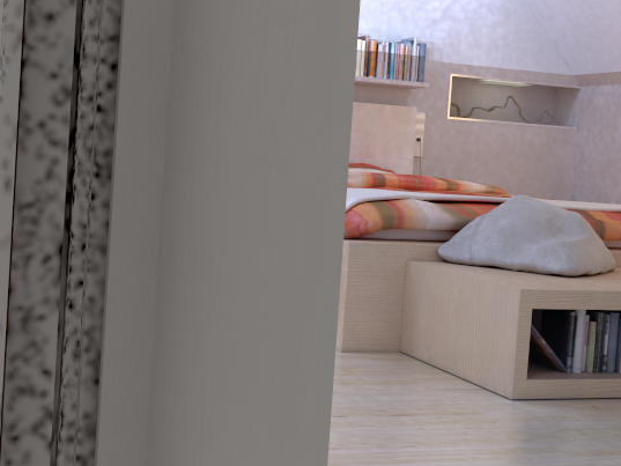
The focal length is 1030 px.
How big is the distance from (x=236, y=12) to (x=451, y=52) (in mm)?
6159

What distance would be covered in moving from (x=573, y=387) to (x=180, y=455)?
2153 mm

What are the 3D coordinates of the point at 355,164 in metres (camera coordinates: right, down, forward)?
(0.28, -0.43, 6.45)

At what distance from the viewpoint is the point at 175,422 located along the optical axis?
977mm

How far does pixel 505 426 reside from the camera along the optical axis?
8.40 ft

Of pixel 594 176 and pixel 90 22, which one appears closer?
pixel 90 22

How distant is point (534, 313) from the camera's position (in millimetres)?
3515

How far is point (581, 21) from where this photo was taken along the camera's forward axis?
6.71 metres

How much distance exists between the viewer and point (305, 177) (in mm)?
701

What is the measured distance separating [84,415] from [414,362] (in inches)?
89.9

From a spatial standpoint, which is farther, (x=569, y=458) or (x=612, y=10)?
(x=612, y=10)

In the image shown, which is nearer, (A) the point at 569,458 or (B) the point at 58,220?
(B) the point at 58,220

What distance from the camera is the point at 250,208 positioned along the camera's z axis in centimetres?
80

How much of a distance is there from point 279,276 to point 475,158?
20.9 feet

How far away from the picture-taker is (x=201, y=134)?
3.06ft

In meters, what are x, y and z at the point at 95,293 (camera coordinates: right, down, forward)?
(-0.23, 0.06, 1.07)

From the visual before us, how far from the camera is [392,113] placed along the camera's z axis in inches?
260

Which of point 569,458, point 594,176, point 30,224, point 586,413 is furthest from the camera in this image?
point 594,176

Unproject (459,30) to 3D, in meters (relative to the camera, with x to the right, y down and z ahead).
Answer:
(0.98, -1.34, 6.86)

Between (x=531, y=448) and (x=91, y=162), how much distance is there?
63.3 inches

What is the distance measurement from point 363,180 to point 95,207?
4410 millimetres

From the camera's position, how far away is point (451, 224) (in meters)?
3.56

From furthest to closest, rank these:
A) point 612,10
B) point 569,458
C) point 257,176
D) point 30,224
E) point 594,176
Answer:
point 594,176, point 612,10, point 569,458, point 30,224, point 257,176
